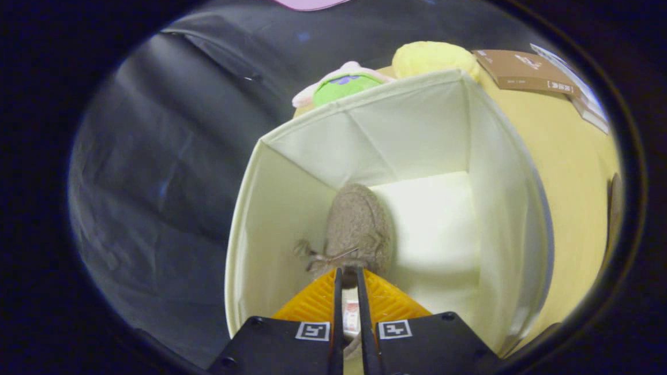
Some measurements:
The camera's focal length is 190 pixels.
<question>Determine whether the spot at pixel (243, 308) is positioned farther from the camera than the spot at pixel (207, 111). (yes/no)</question>
<answer>no</answer>
<question>Tell me the distance between the camera and the spot at pixel (261, 212).</question>
<answer>15.9 centimetres</answer>
<question>What distance separates the spot at pixel (205, 261) from the camera?</question>
<answer>46.6 centimetres</answer>
<question>How far is the spot at pixel (407, 94) from me, looking through this camera?</question>
<answer>11.5 centimetres</answer>
<question>How far would I have to move to get from the spot at pixel (407, 94) to the spot at pixel (205, 261) in a straight line?</question>
<answer>68.2 centimetres</answer>
<question>What distance separates the spot at pixel (447, 257) from the camera?</question>
<answer>17.0 centimetres</answer>
<question>What distance is the spot at pixel (384, 194) from the camera at?</question>
<answer>24.5 centimetres</answer>
